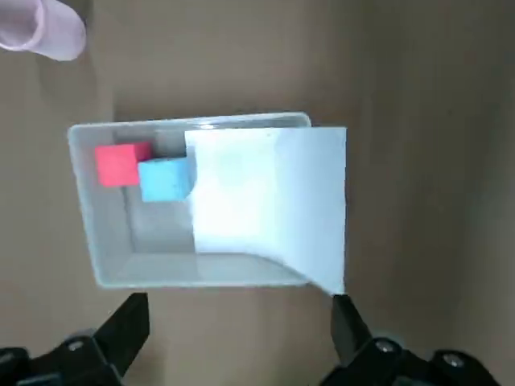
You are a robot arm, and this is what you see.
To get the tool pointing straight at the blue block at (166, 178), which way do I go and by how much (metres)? 0.133 m left; 0.040 m up
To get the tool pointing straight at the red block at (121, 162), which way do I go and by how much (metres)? 0.197 m left; 0.063 m up
